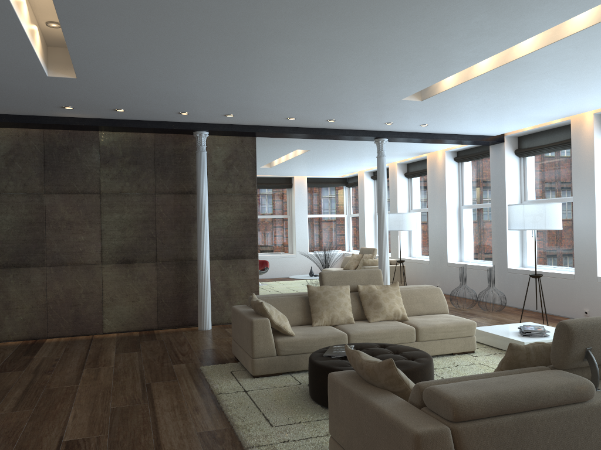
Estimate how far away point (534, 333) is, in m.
5.917
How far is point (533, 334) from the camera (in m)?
5.924
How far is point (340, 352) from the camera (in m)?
4.512
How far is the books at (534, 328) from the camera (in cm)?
592.3
